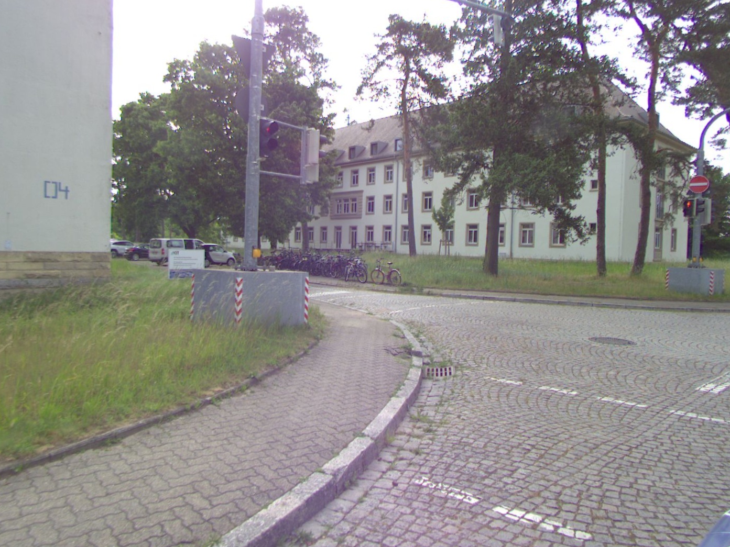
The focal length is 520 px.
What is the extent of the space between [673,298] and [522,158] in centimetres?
664

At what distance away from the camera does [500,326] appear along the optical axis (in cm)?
1094

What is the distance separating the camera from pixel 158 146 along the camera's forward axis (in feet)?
87.9

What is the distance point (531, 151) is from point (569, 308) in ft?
26.8

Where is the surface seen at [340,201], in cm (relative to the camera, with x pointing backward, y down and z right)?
(-6768, -906, -317)

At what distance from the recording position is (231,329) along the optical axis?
21.7ft

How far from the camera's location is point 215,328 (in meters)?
6.30

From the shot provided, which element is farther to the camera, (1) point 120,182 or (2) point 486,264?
(1) point 120,182

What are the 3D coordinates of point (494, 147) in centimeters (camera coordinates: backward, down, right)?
(-2379, -546, 582)

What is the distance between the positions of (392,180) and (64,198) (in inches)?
1923

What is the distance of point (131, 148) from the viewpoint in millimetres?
51681

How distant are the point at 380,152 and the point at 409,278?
4307cm

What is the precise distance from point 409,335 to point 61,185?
37.6ft

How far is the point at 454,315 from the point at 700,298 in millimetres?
10809

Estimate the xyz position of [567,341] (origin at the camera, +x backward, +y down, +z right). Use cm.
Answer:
(-927, 111, 346)

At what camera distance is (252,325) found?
7.09 m

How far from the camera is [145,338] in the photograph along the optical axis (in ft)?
18.2

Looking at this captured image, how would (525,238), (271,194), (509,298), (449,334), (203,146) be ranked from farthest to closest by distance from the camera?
1. (525,238)
2. (271,194)
3. (203,146)
4. (509,298)
5. (449,334)

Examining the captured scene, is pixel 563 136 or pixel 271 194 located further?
pixel 271 194

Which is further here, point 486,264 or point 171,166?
point 171,166

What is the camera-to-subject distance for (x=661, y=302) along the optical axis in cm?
1691

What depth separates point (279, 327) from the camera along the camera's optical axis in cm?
806

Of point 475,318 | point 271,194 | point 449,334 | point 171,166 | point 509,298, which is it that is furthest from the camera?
point 271,194
